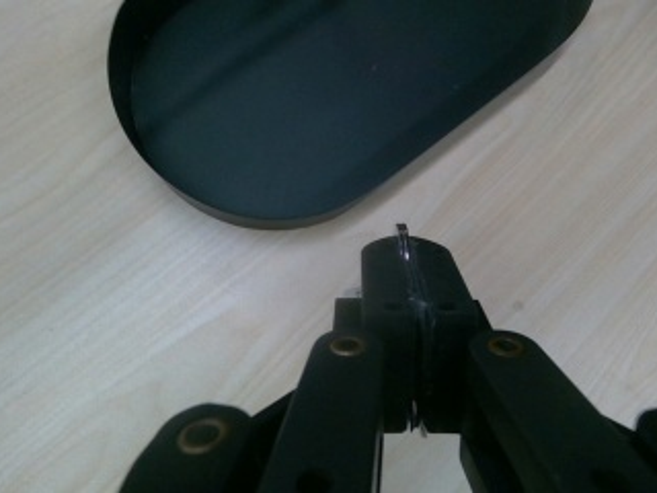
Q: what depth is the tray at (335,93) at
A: Roughly 25.5 centimeters.
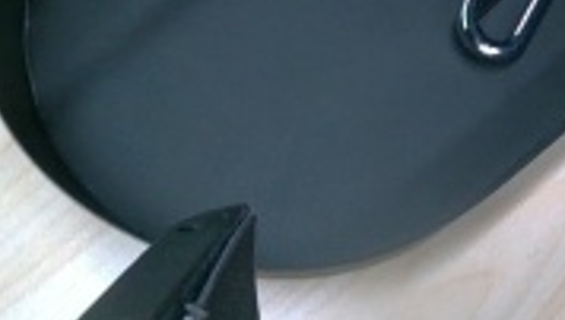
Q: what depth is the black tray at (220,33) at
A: Roughly 21.1 centimeters.
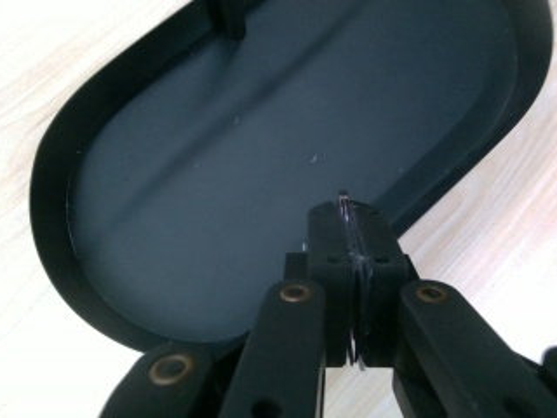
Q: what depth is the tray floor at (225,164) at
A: Roughly 21.2 centimeters.
